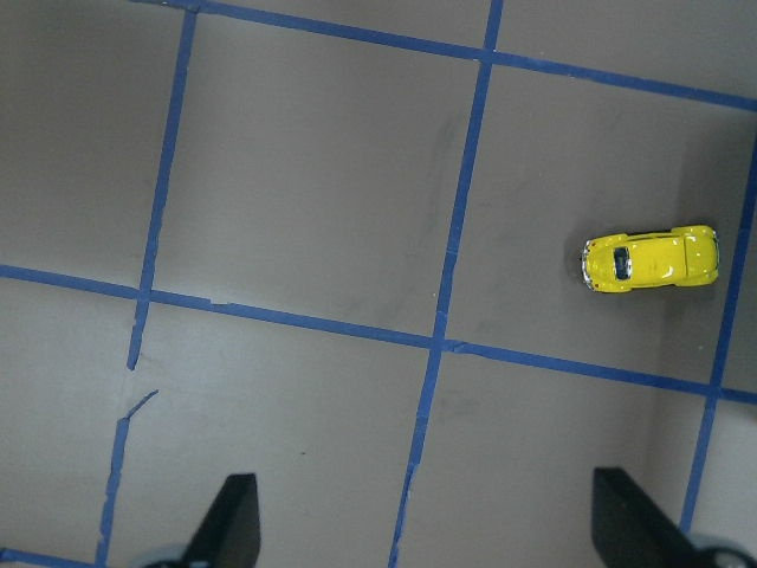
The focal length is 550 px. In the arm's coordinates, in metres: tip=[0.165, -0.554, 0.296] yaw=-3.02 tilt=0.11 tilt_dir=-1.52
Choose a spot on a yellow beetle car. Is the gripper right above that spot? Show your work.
Yellow beetle car: pixel (679, 257)
Where the gripper would land: (395, 359)
Error right in the image: about 0.221 m
Error up in the image: about 0.080 m
Image right, in the arm's axes = (cos(yaw), sin(yaw)) = (cos(-3.02), sin(-3.02)) = (-0.993, -0.121)
Image up, in the arm's axes = (-sin(yaw), cos(yaw)) = (0.121, -0.993)
Move = error right * image right + error up * image up = 0.221 * (-0.993, -0.121) + 0.080 * (0.121, -0.993) = (-0.210, -0.106) m
New position = tip + move = (0.165, -0.554) + (-0.210, -0.106) = (-0.045, -0.660) m
Length of the move = sqrt((-0.210)^2 + (-0.106)^2) = 0.235 m
Lined up (within 0.02 m)? 0.235 >= 0.02, so no
